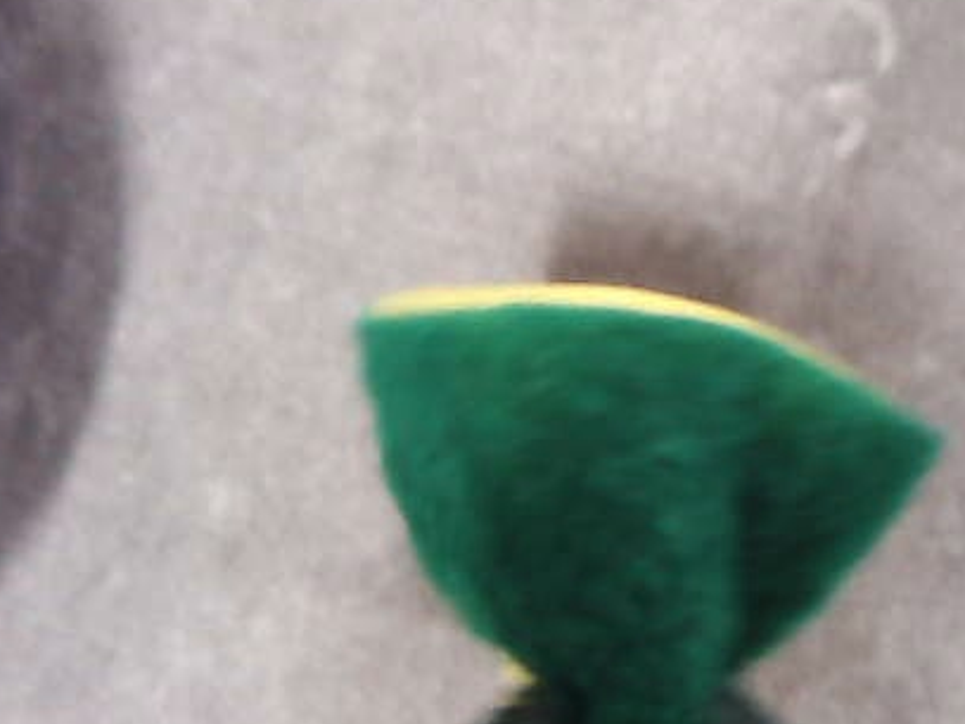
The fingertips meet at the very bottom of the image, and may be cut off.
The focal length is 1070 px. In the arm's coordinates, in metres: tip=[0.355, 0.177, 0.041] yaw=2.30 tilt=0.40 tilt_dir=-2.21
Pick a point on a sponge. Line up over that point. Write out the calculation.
Sponge: pixel (631, 497)
Going straight down, the gripper lands at: (640, 664)
Gap right in the image ≈ 0.002 m
Gap up in the image ≈ 0.025 m
Image right, in the arm's axes = (cos(yaw), sin(yaw)) = (cos(2.30), sin(2.30)) = (-0.666, 0.746)
Image up, in the arm's axes = (-sin(yaw), cos(yaw)) = (-0.746, -0.666)
Move = gap right × image right + gap up × image up = 0.002 × (-0.666, 0.746) + 0.025 × (-0.746, -0.666) = (-0.020, -0.015) m
Goal = tip + move = (0.355, 0.177) + (-0.020, -0.015) = (0.335, 0.162) m
Length of the move = √((-0.020)² + (-0.015)²) = 0.025 m
Lined up already (within 0.02 m)? 0.025 ≥ 0.02, so no
